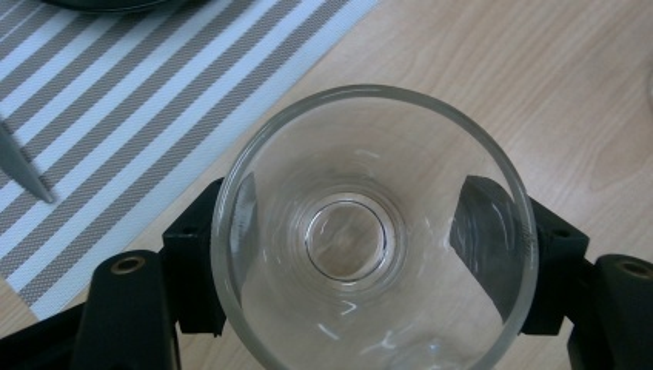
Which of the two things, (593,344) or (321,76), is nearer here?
(593,344)

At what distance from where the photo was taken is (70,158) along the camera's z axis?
0.21m

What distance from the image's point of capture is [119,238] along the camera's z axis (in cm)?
19.8

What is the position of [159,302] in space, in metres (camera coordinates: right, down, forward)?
(-0.029, 0.021, 0.058)

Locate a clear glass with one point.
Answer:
(373, 232)

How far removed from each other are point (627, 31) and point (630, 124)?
0.06 meters

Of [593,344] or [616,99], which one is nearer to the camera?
[593,344]

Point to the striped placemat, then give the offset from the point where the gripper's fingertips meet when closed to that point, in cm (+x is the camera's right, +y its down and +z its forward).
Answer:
[154, 108], offset (-11.8, -5.6, 9.6)

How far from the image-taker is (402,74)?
0.681ft

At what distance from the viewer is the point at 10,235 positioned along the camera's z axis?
0.658 ft

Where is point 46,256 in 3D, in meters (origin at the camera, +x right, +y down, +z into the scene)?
(-0.167, 0.043, 0.198)

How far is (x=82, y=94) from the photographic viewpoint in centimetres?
21.2

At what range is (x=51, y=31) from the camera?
0.22 metres

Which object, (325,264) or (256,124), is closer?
(325,264)

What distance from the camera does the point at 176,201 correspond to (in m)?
0.20

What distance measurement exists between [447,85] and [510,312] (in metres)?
0.17

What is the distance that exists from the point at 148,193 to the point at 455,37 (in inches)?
8.39

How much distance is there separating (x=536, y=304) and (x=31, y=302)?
0.25 m

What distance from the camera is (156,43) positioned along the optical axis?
0.22m

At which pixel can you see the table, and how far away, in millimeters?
[499,76], 206 millimeters
